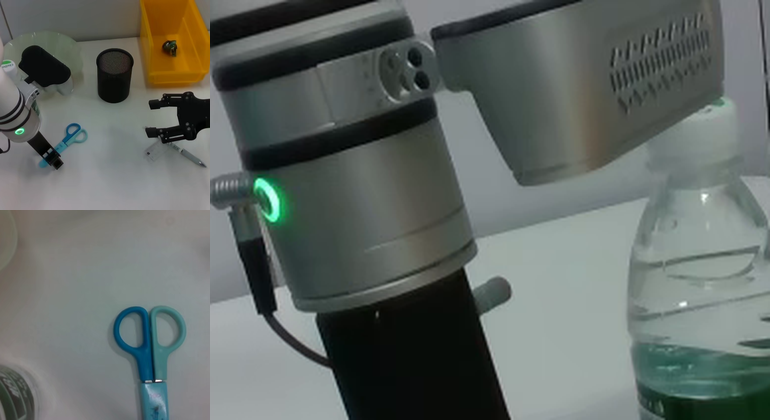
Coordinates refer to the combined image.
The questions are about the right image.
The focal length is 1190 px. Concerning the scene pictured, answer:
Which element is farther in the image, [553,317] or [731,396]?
[553,317]

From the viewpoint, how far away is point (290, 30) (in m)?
0.32

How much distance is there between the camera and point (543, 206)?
91.7 centimetres

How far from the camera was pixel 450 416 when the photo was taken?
1.112ft

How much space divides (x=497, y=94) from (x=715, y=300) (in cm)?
12.5

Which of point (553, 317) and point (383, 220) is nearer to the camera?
point (383, 220)

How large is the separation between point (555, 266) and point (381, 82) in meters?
0.49

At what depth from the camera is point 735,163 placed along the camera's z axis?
1.334 ft

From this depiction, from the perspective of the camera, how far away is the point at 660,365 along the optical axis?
41.8cm

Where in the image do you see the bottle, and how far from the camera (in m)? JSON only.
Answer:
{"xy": [719, 381], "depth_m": 0.410}

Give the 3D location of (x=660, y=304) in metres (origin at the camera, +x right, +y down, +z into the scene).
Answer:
(0.059, 0.033, 0.415)

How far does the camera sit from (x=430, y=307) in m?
0.33

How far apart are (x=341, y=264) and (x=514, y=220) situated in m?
0.59

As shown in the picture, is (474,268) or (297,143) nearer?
(297,143)

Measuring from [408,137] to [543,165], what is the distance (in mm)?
38

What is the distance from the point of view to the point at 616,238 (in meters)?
0.85

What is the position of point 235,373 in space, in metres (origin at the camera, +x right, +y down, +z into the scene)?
(-0.151, 0.097, 0.711)

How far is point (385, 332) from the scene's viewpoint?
0.33 metres
